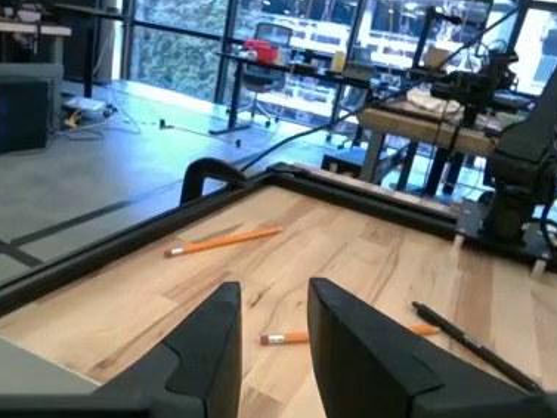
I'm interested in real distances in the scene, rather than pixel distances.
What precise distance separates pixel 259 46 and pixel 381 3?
1009 millimetres

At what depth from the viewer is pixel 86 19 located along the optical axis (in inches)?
150.16

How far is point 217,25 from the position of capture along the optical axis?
441.7cm

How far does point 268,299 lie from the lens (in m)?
0.47

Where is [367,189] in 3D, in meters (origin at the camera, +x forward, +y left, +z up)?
(0.849, -0.150, 0.033)

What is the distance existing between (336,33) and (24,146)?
2.61 m

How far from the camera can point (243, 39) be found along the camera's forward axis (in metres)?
4.36

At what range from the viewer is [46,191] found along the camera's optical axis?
2.60 meters

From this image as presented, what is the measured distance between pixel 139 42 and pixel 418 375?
5161 millimetres

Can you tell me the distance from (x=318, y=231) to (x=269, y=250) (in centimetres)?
11.3

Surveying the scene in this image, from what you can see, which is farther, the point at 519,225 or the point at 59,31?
the point at 59,31

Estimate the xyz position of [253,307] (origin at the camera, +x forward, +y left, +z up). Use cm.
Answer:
(45.3, 2.5, -9.4)

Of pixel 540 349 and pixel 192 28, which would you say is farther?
pixel 192 28

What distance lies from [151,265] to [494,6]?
3.88 metres

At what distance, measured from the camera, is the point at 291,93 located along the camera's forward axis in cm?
433.9

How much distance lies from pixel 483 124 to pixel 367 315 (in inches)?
82.02

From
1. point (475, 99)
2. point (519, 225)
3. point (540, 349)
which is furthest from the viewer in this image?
point (475, 99)

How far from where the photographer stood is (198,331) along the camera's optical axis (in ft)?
0.25

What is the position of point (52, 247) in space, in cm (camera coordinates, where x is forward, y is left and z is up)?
(204.9, 101.5, -17.2)

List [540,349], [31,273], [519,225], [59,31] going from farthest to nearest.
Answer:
[59,31] → [519,225] → [540,349] → [31,273]

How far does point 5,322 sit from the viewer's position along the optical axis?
35.4 cm

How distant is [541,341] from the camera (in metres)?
0.51

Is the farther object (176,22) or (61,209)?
(176,22)
